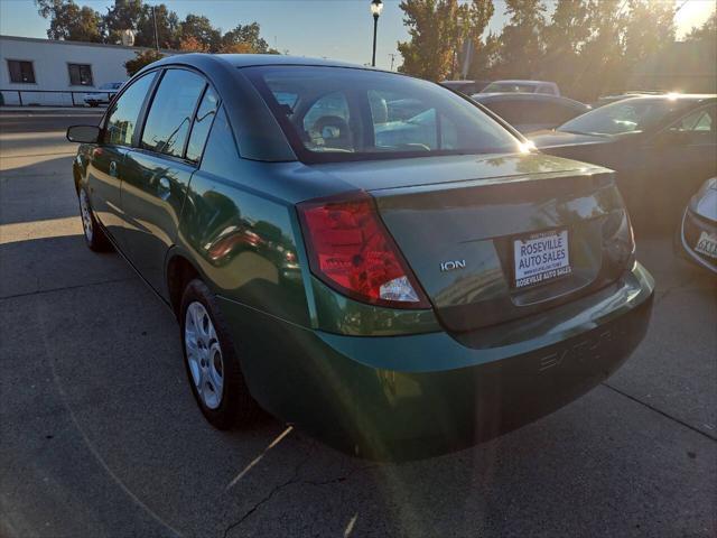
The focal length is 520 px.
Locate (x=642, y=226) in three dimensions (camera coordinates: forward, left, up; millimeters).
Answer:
(5855, -3180, 470)

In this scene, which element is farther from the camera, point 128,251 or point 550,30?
point 550,30

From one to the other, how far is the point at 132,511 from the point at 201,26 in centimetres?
8965

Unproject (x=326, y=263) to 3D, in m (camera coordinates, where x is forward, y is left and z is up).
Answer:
(1.61, 0.10, 0.02)

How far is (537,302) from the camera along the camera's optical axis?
6.18 feet

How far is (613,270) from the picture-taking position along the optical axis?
222 cm

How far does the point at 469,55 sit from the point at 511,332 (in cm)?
1301

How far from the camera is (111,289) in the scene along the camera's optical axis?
4027 millimetres

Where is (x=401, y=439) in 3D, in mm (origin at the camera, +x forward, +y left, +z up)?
(1625, -134, -531)

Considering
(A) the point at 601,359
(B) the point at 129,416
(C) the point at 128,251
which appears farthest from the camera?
(C) the point at 128,251

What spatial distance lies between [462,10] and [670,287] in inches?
1133

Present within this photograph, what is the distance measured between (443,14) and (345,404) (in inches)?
1194

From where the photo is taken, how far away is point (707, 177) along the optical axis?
18.8 feet

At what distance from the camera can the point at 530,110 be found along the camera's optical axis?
31.8 ft

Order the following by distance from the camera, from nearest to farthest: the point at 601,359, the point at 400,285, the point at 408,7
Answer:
the point at 400,285
the point at 601,359
the point at 408,7

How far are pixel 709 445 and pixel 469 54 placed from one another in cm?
1248

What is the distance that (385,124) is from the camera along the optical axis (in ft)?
9.02

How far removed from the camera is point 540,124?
32.1 ft

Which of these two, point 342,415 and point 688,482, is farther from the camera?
point 688,482

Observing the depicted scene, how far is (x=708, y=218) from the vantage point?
415 cm

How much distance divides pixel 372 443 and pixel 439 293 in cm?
51

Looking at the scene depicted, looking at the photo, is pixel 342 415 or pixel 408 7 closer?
pixel 342 415

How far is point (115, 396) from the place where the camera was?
2676 mm
